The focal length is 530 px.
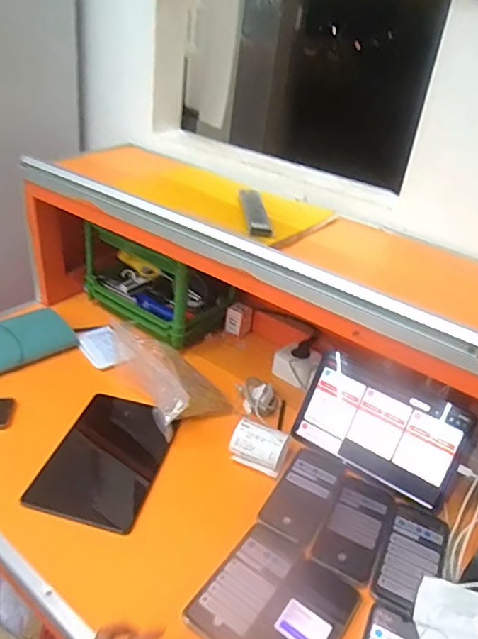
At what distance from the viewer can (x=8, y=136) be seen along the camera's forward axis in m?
1.448

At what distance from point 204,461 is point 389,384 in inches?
13.17

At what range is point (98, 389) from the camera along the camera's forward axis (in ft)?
3.180

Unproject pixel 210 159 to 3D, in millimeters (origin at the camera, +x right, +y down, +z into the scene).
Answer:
(-65, -364, 1205)

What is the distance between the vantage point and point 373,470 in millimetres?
876

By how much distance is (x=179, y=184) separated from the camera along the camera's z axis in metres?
1.296

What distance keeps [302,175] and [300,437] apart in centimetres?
53.7

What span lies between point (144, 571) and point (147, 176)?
0.856m

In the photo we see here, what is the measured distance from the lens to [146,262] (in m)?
1.276

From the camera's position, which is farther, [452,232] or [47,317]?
[47,317]

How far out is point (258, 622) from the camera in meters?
0.652

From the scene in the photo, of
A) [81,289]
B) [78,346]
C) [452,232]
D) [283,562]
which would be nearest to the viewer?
[283,562]

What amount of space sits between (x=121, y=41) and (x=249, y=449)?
3.689 feet

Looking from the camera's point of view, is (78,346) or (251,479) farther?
(78,346)

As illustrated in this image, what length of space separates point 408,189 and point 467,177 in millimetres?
95

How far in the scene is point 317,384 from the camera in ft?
3.018

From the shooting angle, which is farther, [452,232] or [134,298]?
[134,298]

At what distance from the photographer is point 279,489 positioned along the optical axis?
0.820 metres

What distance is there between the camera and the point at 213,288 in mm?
1141

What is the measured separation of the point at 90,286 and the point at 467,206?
777mm

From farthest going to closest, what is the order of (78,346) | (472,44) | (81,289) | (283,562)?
(81,289), (78,346), (472,44), (283,562)

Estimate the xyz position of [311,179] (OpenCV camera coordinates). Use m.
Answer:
(0.150, -0.290, 1.096)

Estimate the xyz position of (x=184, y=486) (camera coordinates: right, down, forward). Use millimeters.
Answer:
(-92, 279, 899)
